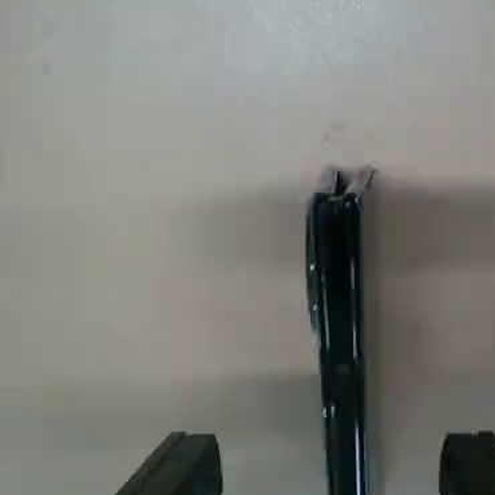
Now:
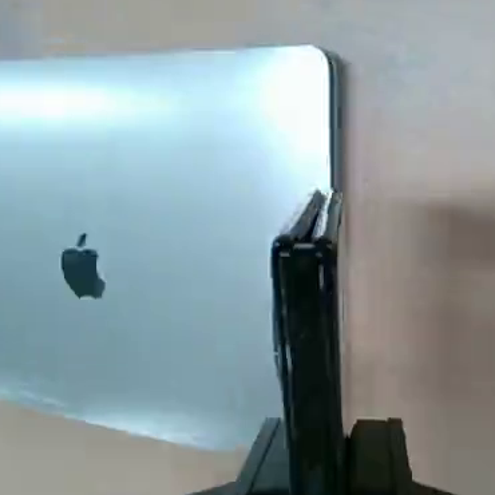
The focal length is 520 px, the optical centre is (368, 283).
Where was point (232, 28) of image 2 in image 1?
out of view
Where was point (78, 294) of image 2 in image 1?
out of view
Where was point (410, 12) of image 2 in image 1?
out of view
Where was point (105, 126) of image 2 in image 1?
out of view
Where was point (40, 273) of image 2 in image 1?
out of view
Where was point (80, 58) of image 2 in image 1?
out of view
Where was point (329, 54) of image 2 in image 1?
out of view
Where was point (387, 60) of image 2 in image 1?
out of view
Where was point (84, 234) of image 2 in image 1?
out of view
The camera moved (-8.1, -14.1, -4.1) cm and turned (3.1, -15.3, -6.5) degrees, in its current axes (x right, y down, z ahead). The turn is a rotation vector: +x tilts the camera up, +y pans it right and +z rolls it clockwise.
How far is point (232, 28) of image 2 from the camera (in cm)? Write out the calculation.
Match in image 1: out of view, so can't triangulate
Depth by eye: about 23.4 cm
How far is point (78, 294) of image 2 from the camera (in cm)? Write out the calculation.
Match in image 1: out of view, so can't triangulate
Depth by eye: about 29.5 cm
